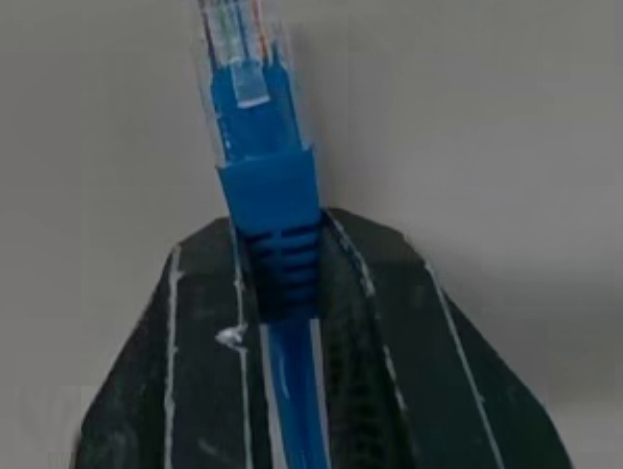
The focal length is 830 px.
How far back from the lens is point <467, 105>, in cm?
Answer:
11.3 centimeters
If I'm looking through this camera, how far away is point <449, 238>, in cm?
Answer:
11.4 centimeters
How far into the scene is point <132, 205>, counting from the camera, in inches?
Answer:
4.2 inches
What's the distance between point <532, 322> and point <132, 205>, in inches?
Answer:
2.2 inches
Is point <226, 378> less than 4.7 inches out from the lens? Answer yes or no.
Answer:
Yes
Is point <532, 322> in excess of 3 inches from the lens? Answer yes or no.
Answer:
Yes
